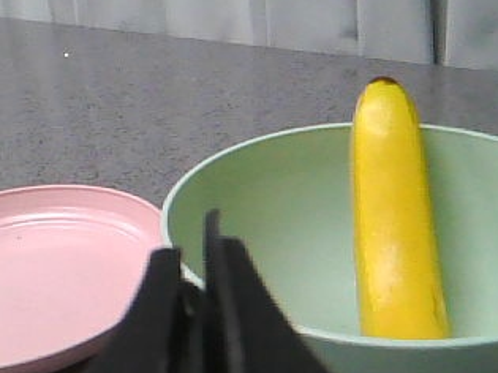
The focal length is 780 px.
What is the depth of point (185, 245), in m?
0.367
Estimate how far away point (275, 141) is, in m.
0.438
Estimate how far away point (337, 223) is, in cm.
44.1
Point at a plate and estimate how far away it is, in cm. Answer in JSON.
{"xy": [5, 286], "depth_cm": 48.6}
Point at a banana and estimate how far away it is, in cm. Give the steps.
Location: (402, 302)
Opposite edges: (355, 212), (431, 206)
Apparent size = √((431 - 355)² + (212 - 206)²) = 76 px
Real size ≈ 3.7 cm
Distance = focal length × real size / apparent size = 780 × 3.7 / 76 = 38.0 cm
